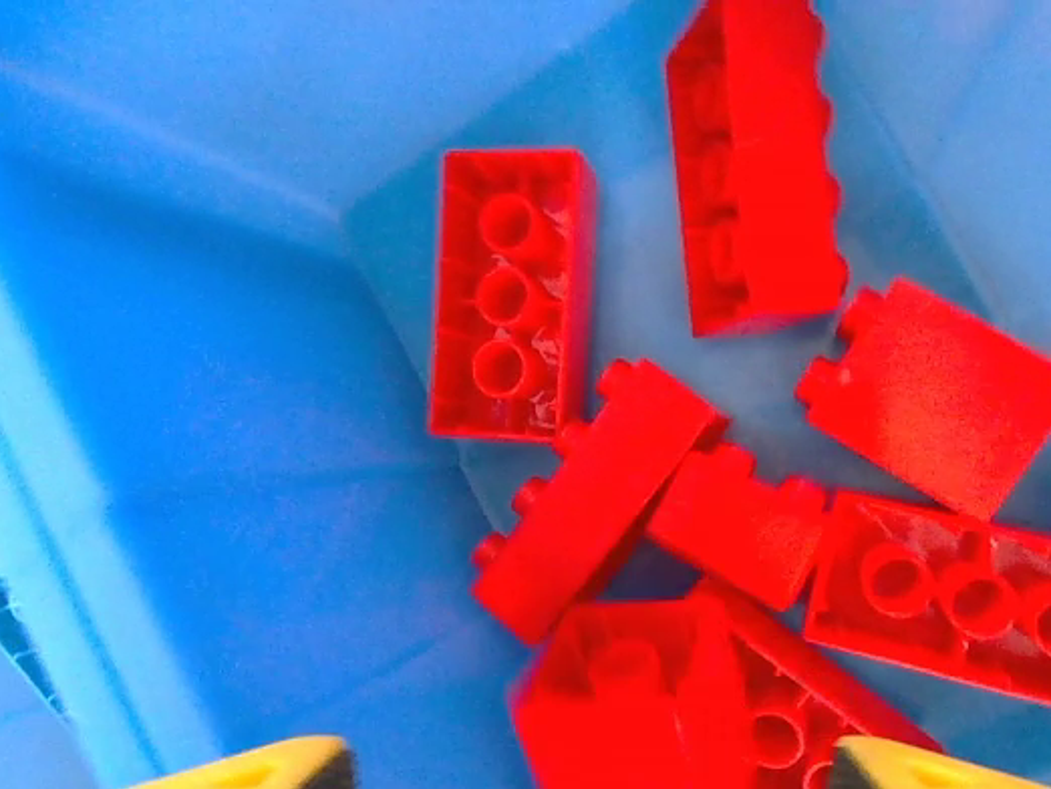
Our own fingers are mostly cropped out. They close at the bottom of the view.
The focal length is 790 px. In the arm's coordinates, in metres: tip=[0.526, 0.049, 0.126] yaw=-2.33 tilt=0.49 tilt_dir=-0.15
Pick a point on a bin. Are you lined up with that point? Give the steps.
Bin: at (176, 405)
Spot straight below the gripper: (672, 656)
Gap right in the picture ≈ -0.069 m
Gap up in the picture ≈ 0.045 m
Picture right, in the arm's axes = (cos(yaw), sin(yaw)) = (cos(-2.33), sin(-2.33)) = (-0.688, -0.725)
Picture up, in the arm's axes = (-sin(yaw), cos(yaw)) = (0.725, -0.688)
Move = gap right × picture right + gap up × picture up = -0.069 × (-0.688, -0.725) + 0.045 × (0.725, -0.688) = (0.080, 0.019) m
Target = tip + move = (0.526, 0.049) + (0.080, 0.019) = (0.606, 0.068) m
Length of the move = √(0.080² + 0.019²) = 0.082 m
Lined up (within 0.02 m)? 0.082 ≥ 0.02, so no
